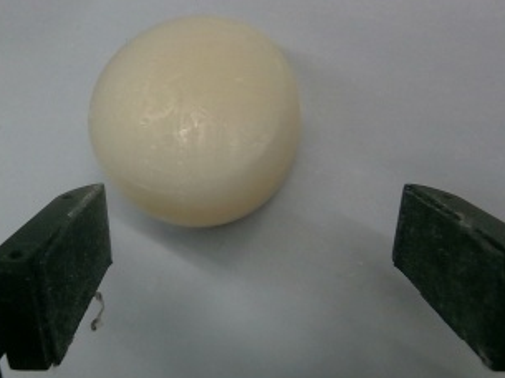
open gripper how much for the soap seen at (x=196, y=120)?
Roughly 64 mm

